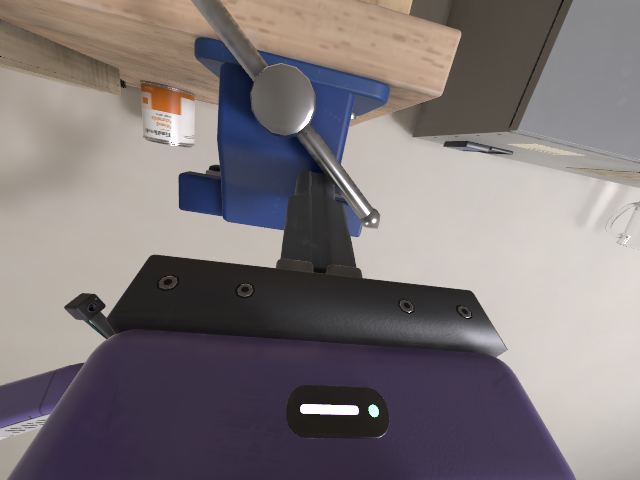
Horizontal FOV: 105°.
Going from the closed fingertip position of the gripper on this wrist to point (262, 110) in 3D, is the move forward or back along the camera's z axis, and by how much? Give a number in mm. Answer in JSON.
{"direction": "back", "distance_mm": 41}

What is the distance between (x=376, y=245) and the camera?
955mm

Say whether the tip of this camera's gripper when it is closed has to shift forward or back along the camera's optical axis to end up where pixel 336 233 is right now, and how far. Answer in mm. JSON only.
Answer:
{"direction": "back", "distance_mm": 50}

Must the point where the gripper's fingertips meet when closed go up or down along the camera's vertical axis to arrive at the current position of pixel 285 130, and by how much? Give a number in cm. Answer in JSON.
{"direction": "up", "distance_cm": 2.2}

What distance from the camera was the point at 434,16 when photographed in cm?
70.5

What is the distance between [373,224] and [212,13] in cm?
12.1

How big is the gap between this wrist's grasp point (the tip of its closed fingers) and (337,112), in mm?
48

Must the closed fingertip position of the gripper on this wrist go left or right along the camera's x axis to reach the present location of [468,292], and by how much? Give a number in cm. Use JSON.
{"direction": "right", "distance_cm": 5.1}

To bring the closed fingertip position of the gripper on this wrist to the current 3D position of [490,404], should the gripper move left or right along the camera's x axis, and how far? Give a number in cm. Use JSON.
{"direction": "right", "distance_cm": 4.0}

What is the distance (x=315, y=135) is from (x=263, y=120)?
0.086ft

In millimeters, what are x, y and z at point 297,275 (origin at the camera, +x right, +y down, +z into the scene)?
(-6, 10, 68)

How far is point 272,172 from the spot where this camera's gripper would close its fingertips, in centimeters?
2.9

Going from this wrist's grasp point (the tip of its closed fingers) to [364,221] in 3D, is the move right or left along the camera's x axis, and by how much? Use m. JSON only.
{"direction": "right", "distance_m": 0.030}

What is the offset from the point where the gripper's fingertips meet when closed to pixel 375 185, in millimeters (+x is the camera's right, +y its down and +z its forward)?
(202, -164, 718)

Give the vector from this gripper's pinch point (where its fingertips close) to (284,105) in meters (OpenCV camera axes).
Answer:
(-0.011, -0.031, -0.041)

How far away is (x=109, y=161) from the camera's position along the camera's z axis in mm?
770

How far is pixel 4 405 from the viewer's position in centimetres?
31.8

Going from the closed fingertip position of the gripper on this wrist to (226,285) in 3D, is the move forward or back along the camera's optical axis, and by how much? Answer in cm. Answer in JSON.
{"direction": "back", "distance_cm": 9.0}

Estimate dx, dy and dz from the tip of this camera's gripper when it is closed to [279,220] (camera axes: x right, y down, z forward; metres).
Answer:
(-0.025, 0.014, 0.030)
